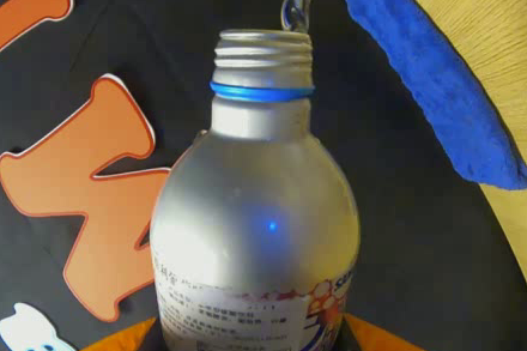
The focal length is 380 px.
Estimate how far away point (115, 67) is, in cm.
51.9
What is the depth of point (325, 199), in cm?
8.9
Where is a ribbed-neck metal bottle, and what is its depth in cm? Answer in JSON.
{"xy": [255, 219], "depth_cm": 8.3}
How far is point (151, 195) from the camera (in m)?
0.51
